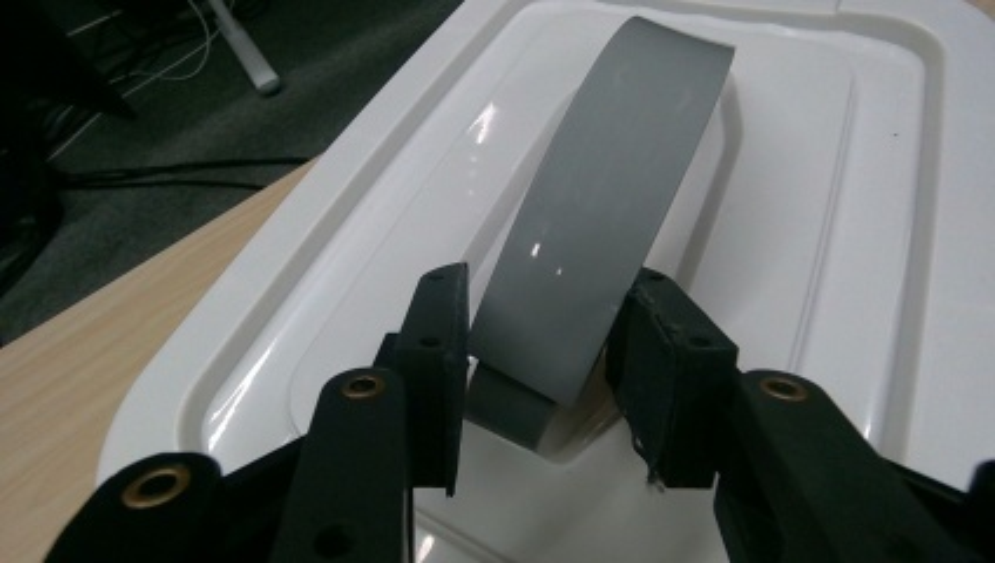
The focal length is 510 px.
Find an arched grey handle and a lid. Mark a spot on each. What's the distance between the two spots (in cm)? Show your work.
Arched grey handle: at (611, 200), depth ~ 9.6 cm
Lid: at (822, 177), depth ~ 18.4 cm
Offset in the image plane ~ 9.9 cm
Depth offset = 18.4 - 9.6 = 8.8 cm
Distance = sqrt(offset in the image plane**2 + depth offset**2) = sqrt(9.9**2 + 8.8**2) = 13.2 cm
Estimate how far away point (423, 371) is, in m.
0.08
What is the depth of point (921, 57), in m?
0.20
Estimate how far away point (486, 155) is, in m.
0.21
